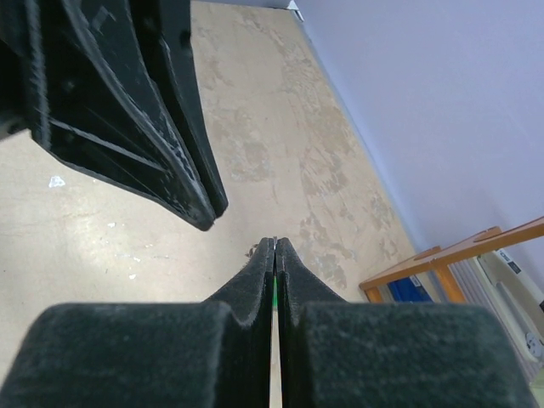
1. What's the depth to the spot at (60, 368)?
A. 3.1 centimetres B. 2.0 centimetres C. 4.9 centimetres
A.
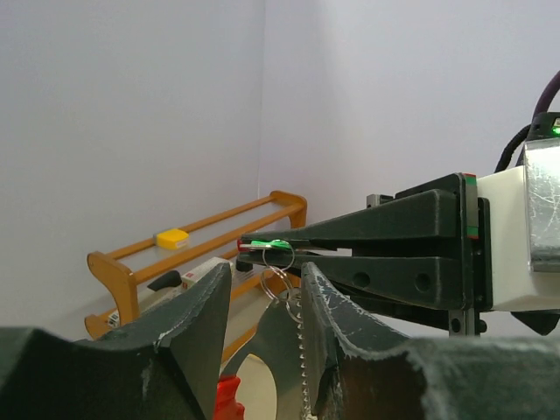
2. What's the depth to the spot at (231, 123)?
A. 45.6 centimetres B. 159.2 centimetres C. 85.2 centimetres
C.
